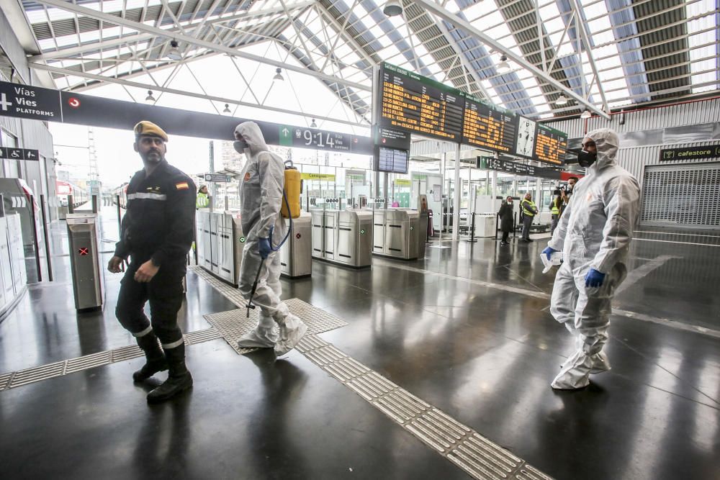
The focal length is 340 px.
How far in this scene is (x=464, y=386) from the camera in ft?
7.98

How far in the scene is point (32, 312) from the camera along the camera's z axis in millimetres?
3859

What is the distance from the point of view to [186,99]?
17.6 meters

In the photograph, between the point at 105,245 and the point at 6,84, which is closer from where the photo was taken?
the point at 6,84

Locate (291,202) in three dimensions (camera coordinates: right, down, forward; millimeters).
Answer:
(-569, -313, 2832)

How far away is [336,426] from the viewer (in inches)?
77.5

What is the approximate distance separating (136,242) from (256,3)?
46.3 feet

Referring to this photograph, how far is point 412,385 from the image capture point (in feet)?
7.98

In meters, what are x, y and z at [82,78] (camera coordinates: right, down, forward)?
(-11.97, -6.95, 14.61)

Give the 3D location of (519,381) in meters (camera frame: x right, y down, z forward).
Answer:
(1.18, 1.05, 2.51)

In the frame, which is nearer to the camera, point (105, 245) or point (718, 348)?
point (718, 348)

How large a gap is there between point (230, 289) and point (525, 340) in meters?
3.85

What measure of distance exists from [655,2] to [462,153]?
719 cm

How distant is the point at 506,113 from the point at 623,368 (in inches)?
330

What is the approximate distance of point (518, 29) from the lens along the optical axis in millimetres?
12281

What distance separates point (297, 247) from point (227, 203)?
8.23 ft

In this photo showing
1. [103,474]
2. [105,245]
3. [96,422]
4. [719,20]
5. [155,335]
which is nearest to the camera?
[103,474]

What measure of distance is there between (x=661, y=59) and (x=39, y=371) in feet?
61.1

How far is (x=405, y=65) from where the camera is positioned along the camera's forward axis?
54.2ft

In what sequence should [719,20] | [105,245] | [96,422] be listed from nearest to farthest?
[96,422] < [105,245] < [719,20]

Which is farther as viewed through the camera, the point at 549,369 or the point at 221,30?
the point at 221,30

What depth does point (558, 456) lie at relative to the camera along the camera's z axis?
5.80 feet

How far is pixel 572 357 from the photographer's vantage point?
8.20 feet
